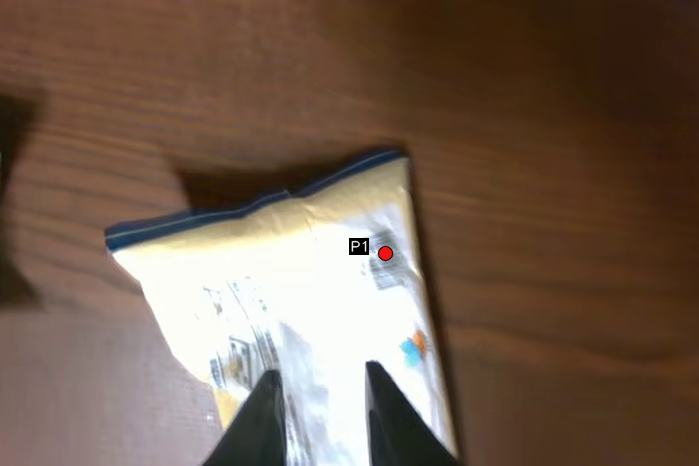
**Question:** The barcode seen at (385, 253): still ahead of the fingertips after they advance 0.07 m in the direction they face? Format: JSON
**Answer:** {"answer": true}

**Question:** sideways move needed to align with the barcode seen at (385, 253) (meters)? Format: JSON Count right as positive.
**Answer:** {"right_m": 0.036}

